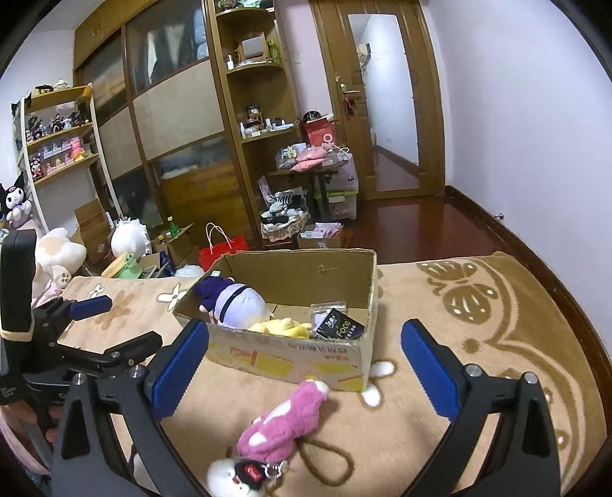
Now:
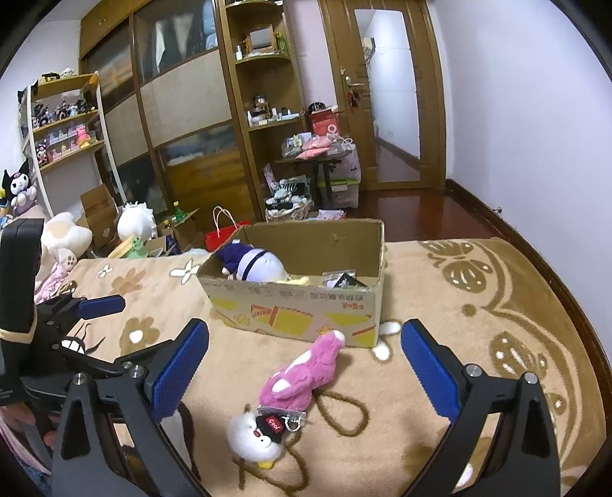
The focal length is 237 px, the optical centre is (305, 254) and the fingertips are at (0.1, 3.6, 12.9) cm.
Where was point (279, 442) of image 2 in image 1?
[259, 489]
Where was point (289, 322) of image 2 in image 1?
[271, 365]
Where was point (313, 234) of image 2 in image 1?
[299, 265]
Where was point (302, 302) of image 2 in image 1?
[281, 351]
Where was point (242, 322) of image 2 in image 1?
[224, 360]
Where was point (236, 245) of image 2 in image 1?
[215, 279]
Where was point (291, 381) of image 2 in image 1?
[268, 436]
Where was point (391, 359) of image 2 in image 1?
[381, 405]
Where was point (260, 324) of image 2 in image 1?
[242, 363]
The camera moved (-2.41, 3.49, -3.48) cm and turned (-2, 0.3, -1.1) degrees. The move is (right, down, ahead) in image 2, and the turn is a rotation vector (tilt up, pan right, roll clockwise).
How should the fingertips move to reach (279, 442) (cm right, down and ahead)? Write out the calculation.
In image 1: (259, 489)
Lens distortion: too large to triangulate
Depth ≈ 18.2 cm
Right of the camera ≈ -2.6 cm
Down from the camera ≈ 19.1 cm
Offset = (right, down, depth) - fingertips = (-2.6, 19.1, 18.2) - (0.1, 3.6, 12.9) = (-2.7, 15.5, 5.3) cm
Between the fingers? no
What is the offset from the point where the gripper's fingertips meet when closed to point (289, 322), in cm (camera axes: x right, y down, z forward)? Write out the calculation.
In image 1: (271, 365)
Lens distortion: too large to triangulate
Depth ≈ 29.6 cm
Right of the camera ≈ -2.0 cm
Down from the camera ≈ 8.9 cm
Offset = (right, down, depth) - fingertips = (-2.0, 8.9, 29.6) - (0.1, 3.6, 12.9) = (-2.1, 5.3, 16.7) cm
Between the fingers? no
